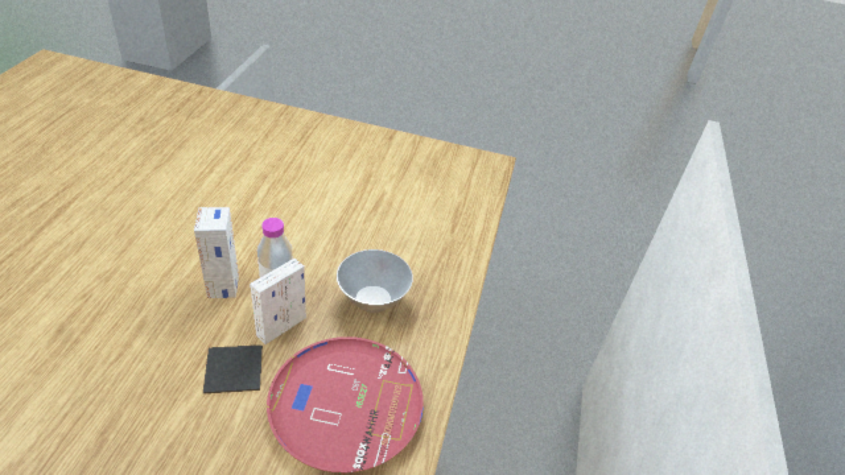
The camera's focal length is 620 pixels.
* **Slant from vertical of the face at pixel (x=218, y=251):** 0°
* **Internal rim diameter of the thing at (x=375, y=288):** 12 cm
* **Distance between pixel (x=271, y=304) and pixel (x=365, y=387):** 18 cm
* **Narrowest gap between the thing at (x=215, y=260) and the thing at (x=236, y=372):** 10 cm
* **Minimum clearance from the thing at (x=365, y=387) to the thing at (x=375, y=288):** 5 cm
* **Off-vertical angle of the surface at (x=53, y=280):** 90°
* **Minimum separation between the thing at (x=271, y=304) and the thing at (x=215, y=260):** 8 cm
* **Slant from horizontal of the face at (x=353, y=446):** 0°
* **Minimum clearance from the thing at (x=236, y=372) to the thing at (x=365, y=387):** 2 cm
